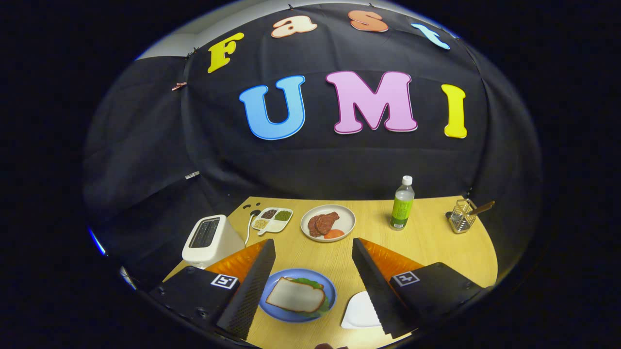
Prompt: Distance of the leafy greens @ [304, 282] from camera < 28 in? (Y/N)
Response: Y

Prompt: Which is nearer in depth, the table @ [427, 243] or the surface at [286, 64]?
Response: The table @ [427, 243]

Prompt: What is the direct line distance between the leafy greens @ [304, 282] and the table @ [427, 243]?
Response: ~15.1 in

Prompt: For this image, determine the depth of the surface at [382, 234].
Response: ~18.2 in

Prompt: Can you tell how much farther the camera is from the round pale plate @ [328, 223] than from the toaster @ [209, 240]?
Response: ~8.3 in

